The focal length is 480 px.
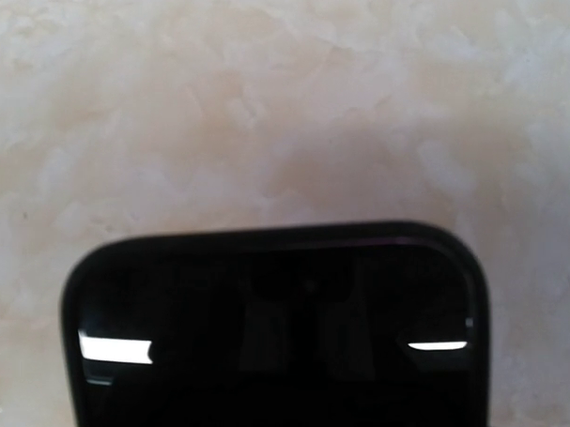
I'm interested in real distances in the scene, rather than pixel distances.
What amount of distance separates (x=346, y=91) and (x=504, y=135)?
0.07 meters

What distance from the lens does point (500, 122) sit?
0.18m

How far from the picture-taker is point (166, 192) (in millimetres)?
175

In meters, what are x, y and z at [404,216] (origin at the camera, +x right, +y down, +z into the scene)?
(0.044, 0.001, 0.173)

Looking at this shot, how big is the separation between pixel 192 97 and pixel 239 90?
1.9 centimetres

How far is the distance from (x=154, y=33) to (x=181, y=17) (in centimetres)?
1.4

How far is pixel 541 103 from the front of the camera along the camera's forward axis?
186 millimetres

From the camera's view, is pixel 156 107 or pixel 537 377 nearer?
pixel 537 377

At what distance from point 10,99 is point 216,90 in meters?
0.09

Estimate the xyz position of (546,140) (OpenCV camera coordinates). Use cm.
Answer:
(10.8, -3.0, 18.2)

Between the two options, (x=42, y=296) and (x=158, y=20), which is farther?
(x=158, y=20)

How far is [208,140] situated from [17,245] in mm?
85

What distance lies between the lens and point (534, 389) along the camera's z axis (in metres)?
0.15

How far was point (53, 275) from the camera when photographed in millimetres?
166

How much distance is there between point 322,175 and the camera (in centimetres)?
17.7

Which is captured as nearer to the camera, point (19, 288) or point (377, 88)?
point (19, 288)

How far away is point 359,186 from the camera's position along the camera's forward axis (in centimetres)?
17.6

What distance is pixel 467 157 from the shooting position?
17.9 centimetres

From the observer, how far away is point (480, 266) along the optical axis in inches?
6.60

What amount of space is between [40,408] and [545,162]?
21.4cm

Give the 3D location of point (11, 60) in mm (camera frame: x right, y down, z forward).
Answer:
(-123, -69, 192)
